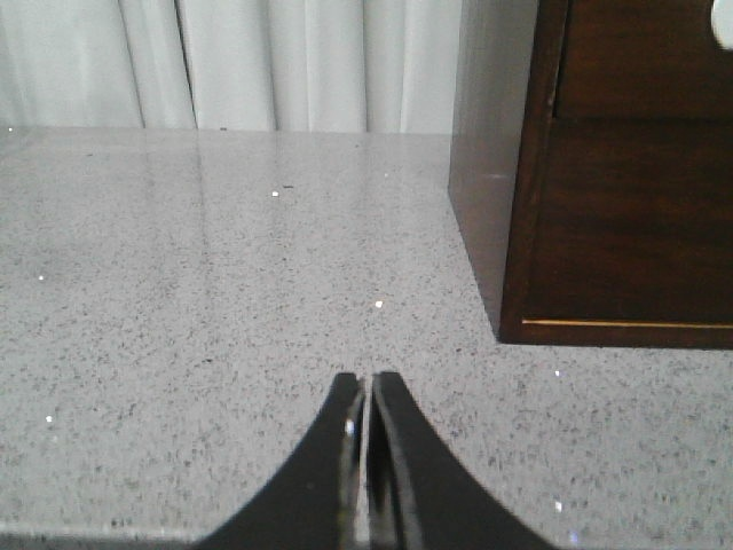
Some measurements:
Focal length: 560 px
<question>What is the separation between the fingertips and the drawer at (643,57)?
A: 400 mm
B: 202 mm</question>
<answer>B: 202 mm</answer>
<question>70 mm forward along the gripper axis — would that still leave it short of the white U-shaped handle at (722,17)?
A: Yes
B: No</question>
<answer>A: Yes</answer>
<question>alignment move for the white U-shaped handle at (722,17)?
A: left: 145 mm, down: 80 mm
B: right: 145 mm, up: 80 mm
C: left: 145 mm, up: 80 mm
D: right: 145 mm, down: 80 mm</question>
<answer>B: right: 145 mm, up: 80 mm</answer>
